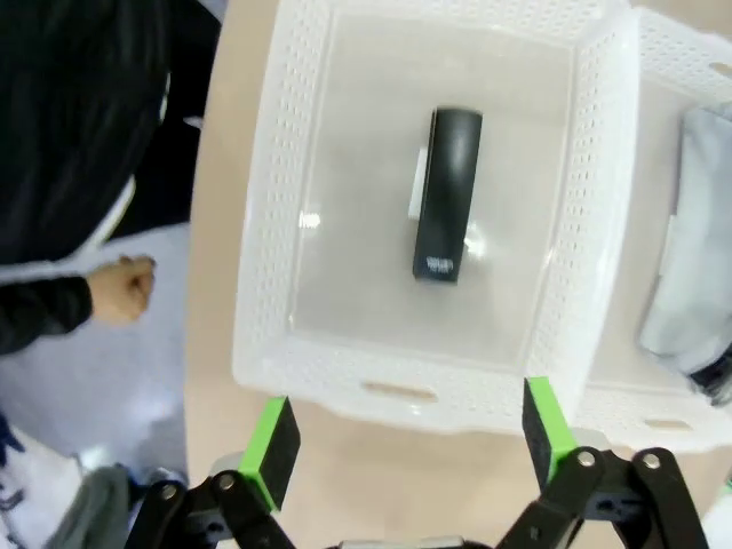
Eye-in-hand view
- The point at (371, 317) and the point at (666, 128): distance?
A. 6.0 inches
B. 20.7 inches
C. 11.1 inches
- C
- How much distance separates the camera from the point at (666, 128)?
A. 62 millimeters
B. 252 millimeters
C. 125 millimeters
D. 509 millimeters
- B
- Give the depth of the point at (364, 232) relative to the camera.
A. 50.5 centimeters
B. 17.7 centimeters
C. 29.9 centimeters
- C
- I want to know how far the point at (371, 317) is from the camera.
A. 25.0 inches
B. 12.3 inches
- B
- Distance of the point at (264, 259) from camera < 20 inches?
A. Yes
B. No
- A
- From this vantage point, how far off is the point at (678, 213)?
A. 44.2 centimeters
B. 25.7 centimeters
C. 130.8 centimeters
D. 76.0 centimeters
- B
